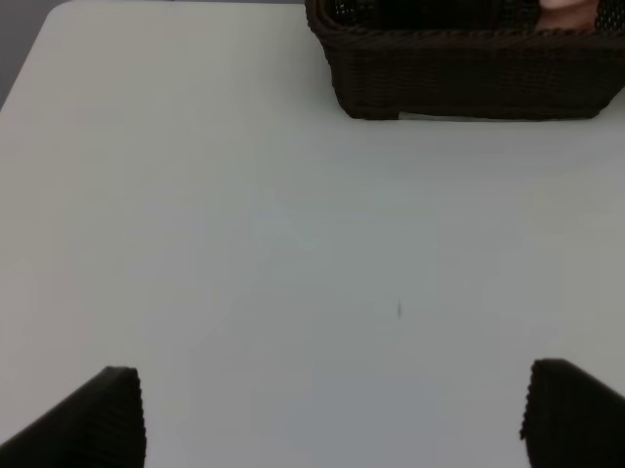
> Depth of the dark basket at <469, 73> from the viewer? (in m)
It's about 0.471 metres away.
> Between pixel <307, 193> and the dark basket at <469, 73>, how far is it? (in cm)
My estimate is 15.9 centimetres.
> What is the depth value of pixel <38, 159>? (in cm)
The camera is 49.2 centimetres from pixel <38, 159>.
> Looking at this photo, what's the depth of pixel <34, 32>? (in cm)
Around 63.6 centimetres.
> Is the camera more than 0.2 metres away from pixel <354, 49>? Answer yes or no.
Yes.
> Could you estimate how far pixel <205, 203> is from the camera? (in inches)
Around 18.6 inches.
